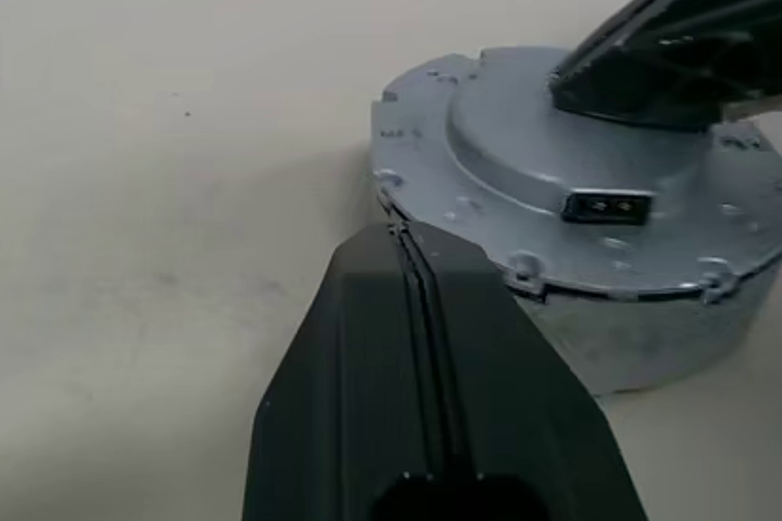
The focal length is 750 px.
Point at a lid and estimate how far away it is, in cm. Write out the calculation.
Pixel: (589, 201)
Opposite edges: (373, 106), (774, 260)
Apparent span = √((774 - 373)² + (260 - 106)²) = 430 px
Actual span ≈ 8.6 cm
Depth = focal length × actual span / apparent span = 750 × 8.6 / 430 = 15.0 cm
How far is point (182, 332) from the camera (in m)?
0.163
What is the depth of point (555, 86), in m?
0.160
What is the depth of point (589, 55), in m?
0.158
